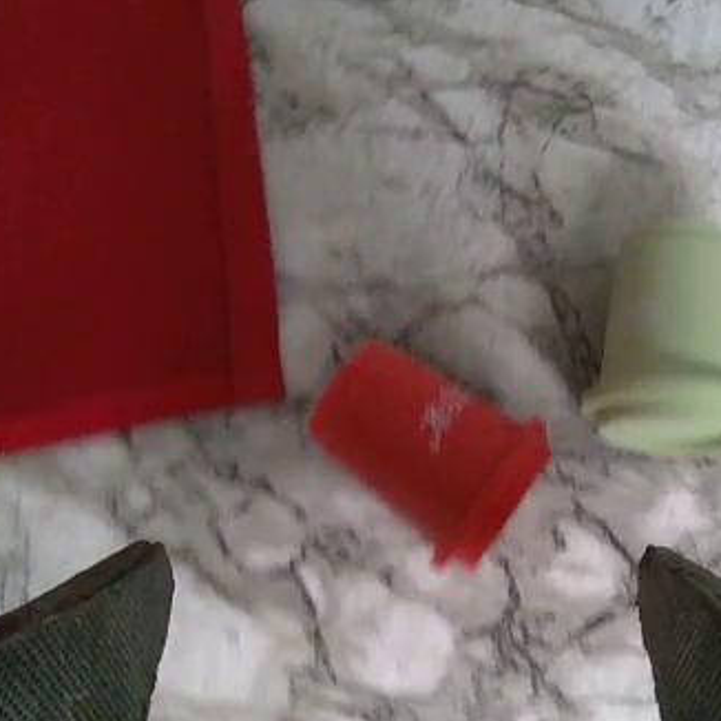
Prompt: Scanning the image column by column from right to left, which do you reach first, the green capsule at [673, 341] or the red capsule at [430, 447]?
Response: the green capsule

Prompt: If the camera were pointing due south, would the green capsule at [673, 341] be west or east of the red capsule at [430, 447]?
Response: west

